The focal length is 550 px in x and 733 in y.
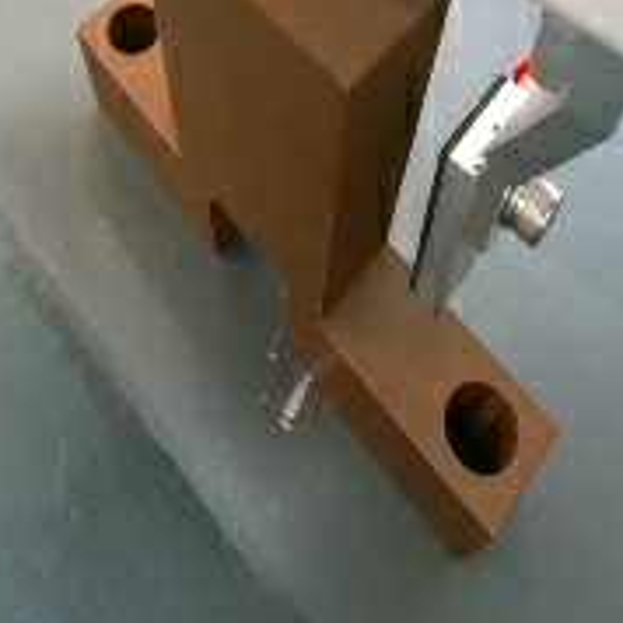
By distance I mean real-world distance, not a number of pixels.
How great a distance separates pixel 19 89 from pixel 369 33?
0.178m

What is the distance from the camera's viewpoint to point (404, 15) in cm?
9.7

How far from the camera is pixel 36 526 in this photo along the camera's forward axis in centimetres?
12.3

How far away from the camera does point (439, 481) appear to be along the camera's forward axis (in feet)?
0.475

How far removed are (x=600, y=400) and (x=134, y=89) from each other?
0.172m

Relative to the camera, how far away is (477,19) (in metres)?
0.237

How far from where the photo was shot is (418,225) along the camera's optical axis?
0.661 ft

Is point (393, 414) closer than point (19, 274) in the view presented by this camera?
Yes

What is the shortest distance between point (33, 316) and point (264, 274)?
7.5cm

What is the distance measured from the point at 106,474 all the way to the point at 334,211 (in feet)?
0.262

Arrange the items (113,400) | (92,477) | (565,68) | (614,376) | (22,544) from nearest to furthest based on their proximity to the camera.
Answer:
(565,68), (22,544), (92,477), (113,400), (614,376)

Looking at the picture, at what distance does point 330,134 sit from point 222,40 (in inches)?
1.24

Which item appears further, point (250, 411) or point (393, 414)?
point (250, 411)

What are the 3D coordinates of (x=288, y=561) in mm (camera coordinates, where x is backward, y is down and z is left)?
(-162, 55, 7)

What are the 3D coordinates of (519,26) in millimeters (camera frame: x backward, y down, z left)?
(-237, -94, -91)

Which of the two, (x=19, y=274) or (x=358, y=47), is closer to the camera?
(x=358, y=47)

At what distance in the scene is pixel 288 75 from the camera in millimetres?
101

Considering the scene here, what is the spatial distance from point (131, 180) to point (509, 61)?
160 millimetres

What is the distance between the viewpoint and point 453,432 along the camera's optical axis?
0.172m

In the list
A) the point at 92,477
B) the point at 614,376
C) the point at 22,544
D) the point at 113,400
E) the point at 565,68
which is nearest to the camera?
the point at 565,68

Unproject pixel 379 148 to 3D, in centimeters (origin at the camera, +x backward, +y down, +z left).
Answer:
(-11.7, -2.6, -1.5)

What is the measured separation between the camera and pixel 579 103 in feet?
0.295

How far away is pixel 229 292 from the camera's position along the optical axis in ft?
0.620
